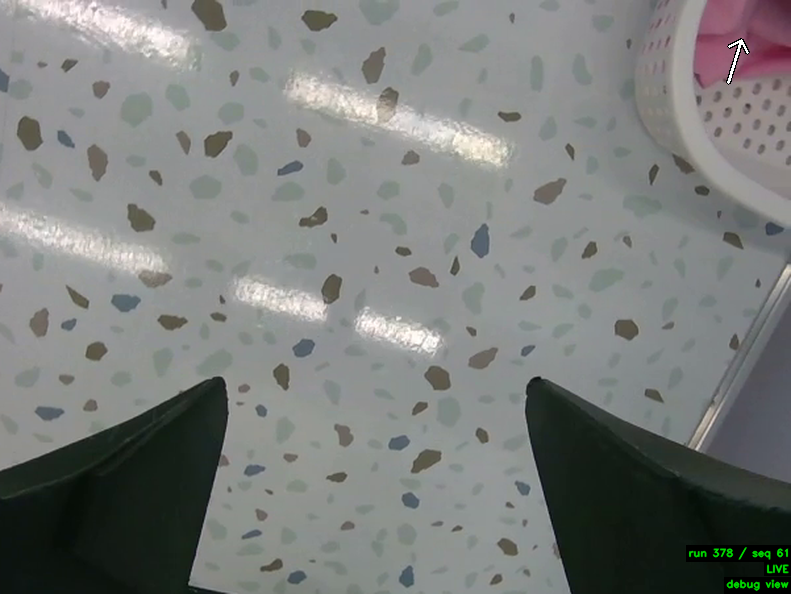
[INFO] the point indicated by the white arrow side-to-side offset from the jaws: Right 0.19 m
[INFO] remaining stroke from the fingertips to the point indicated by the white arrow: 0.20 m
